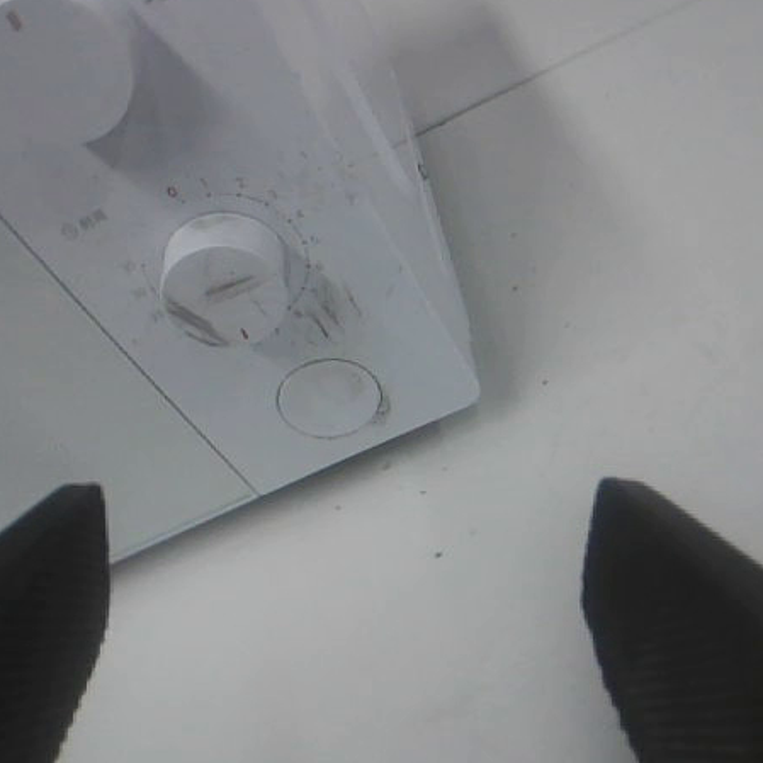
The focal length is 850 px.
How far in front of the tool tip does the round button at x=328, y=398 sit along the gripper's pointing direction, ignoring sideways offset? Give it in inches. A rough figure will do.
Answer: approx. 6 in
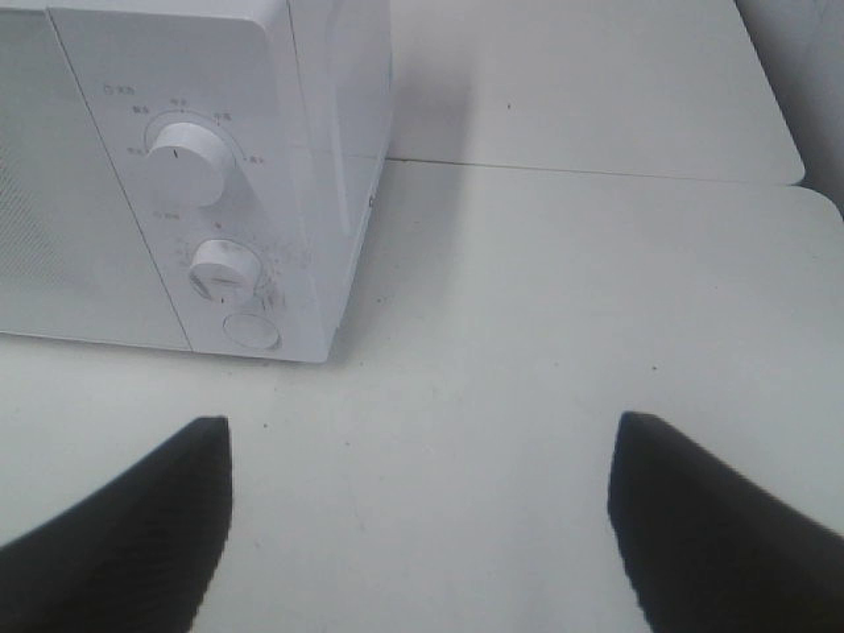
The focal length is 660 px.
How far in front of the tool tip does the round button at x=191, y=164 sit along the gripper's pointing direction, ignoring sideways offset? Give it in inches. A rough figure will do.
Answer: approx. 8 in
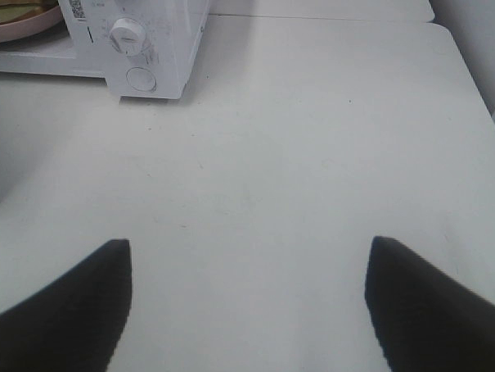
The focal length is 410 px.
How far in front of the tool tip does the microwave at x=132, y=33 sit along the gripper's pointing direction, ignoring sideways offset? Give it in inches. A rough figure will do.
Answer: approx. 14 in
